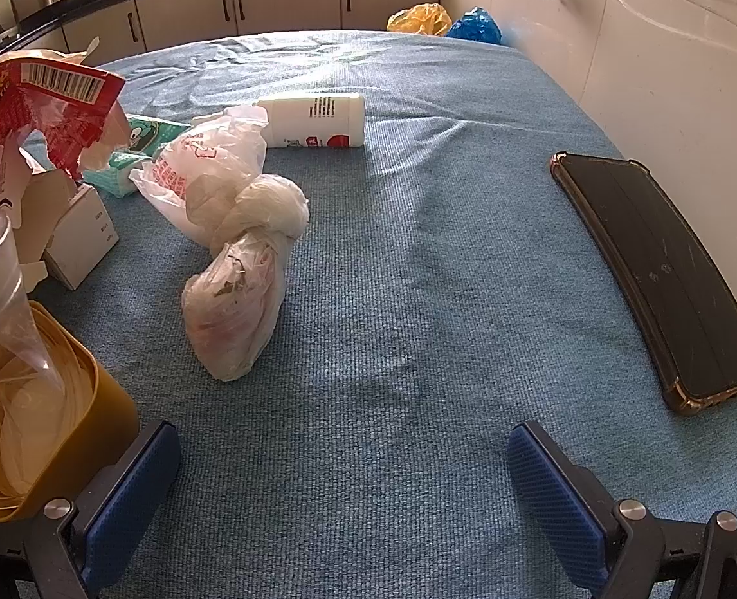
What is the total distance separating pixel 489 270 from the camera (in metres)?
0.156

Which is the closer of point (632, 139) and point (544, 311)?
point (544, 311)

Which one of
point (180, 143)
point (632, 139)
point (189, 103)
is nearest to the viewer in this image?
point (180, 143)

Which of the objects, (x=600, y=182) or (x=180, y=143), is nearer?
(x=180, y=143)

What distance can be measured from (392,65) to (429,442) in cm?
30.9

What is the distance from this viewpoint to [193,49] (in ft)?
1.134

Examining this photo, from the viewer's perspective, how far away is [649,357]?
13.2 cm

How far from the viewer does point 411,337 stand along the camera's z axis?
0.443ft

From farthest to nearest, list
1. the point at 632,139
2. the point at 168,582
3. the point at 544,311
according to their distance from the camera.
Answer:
the point at 632,139 > the point at 544,311 > the point at 168,582

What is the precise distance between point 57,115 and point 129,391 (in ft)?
0.334

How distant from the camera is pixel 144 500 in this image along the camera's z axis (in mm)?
77

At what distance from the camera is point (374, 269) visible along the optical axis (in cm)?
15.4

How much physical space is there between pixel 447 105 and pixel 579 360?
19.9cm

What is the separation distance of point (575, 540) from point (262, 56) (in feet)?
1.320

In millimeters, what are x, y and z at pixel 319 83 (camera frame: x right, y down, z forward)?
(-35, -165, 268)

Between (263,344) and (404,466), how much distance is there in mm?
58

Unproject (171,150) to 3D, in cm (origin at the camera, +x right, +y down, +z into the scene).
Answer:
(-6.7, -5.2, 11.8)

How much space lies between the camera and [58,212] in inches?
4.80

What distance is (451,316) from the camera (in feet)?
0.463

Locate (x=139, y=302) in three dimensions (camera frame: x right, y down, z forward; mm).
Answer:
(-91, 1, 139)

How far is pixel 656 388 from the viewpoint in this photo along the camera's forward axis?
0.124 m

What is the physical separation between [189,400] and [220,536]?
0.046 meters

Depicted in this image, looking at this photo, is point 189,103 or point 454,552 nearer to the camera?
point 454,552
